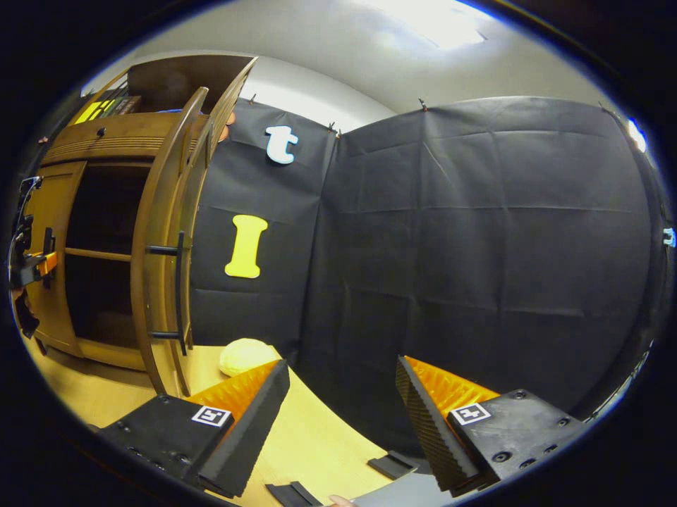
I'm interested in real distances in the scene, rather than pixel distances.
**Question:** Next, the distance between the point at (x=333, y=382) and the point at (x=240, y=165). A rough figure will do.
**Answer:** 1.27 m

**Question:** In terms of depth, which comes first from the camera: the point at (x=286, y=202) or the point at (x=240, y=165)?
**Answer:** the point at (x=240, y=165)

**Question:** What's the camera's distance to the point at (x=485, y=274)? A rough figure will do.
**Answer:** 0.56 m

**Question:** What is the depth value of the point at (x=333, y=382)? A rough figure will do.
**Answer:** 0.93 m

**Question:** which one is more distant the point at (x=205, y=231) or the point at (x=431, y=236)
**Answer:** the point at (x=205, y=231)

